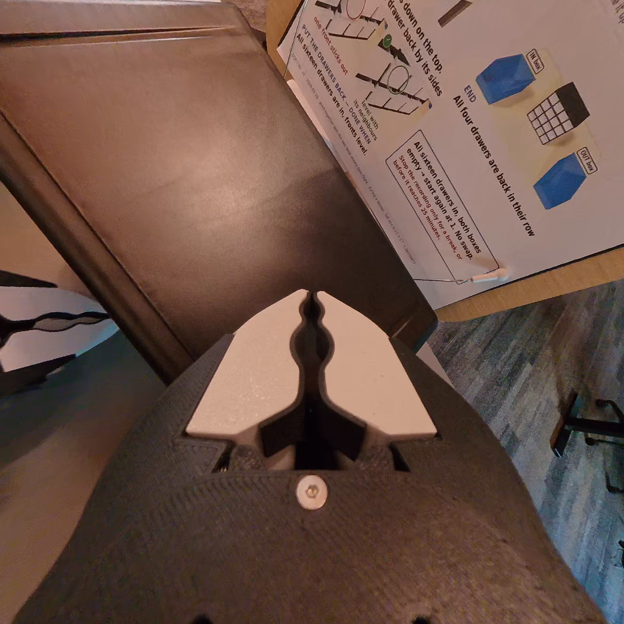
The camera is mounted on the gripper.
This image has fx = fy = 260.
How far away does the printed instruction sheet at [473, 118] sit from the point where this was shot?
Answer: 18.2cm.
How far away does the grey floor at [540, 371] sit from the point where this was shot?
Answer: 189.2cm.
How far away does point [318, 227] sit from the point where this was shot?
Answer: 16.4cm.
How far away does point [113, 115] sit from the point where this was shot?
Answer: 12.2cm.
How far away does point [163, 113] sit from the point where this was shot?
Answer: 13.4cm.
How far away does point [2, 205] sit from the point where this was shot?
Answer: 26.2cm.
